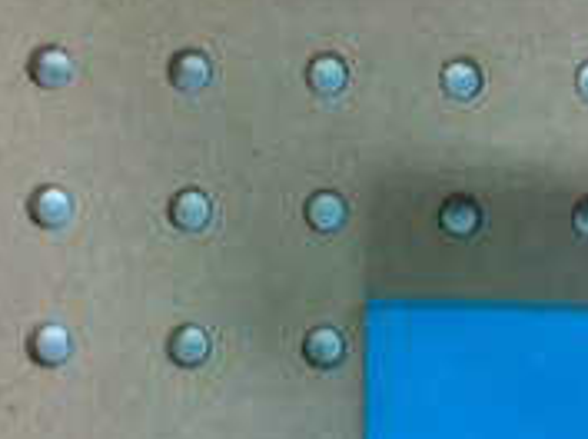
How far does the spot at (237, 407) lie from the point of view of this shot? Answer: The camera is 189 millimetres from the spot at (237, 407).
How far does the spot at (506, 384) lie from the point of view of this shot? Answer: The camera is 158 millimetres from the spot at (506, 384).
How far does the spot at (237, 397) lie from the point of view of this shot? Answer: The camera is 189 millimetres from the spot at (237, 397).
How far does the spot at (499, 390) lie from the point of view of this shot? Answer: The camera is 158 millimetres from the spot at (499, 390).
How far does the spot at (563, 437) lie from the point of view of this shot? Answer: The camera is 157 millimetres from the spot at (563, 437).
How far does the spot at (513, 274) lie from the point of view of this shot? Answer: The camera is 189 millimetres from the spot at (513, 274).
